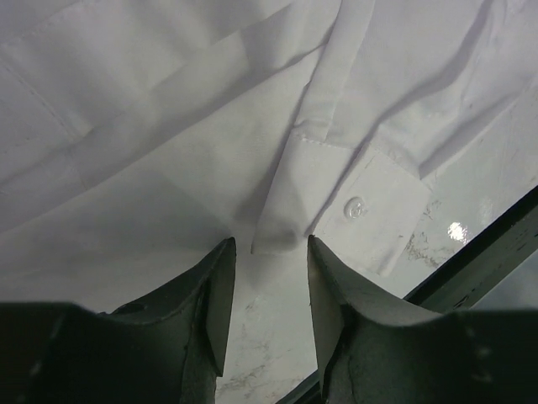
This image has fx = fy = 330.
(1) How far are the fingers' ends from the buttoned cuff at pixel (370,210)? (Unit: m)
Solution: Distance is 0.071 meters.
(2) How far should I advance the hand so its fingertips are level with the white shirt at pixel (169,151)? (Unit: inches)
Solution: Close to 0.4 inches.
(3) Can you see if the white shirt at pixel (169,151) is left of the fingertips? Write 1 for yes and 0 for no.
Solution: 1
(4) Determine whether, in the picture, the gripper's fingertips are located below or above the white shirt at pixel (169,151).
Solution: In the picture, the gripper's fingertips are below the white shirt at pixel (169,151).
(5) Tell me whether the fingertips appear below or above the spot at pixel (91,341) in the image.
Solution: In the image, the fingertips are above the spot at pixel (91,341).
